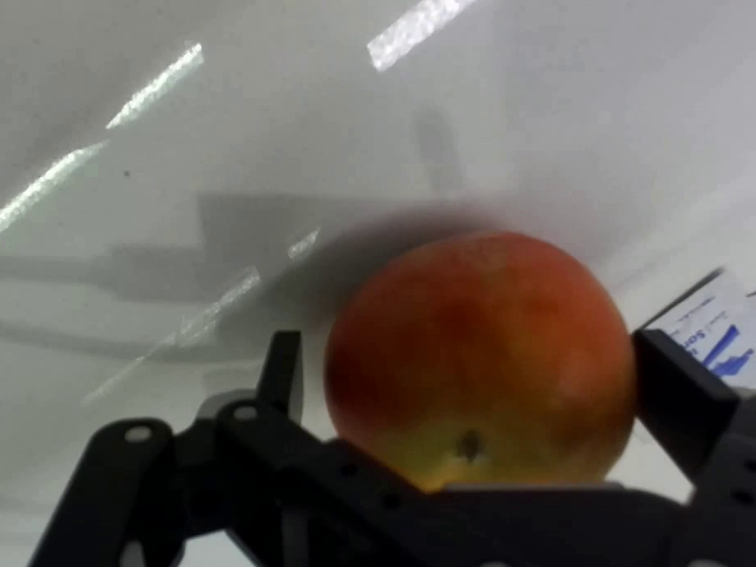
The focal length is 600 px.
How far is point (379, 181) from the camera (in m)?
0.159
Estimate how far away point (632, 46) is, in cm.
15.1
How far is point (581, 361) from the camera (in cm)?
12.7
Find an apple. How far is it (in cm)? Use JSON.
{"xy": [481, 371], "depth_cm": 12.5}
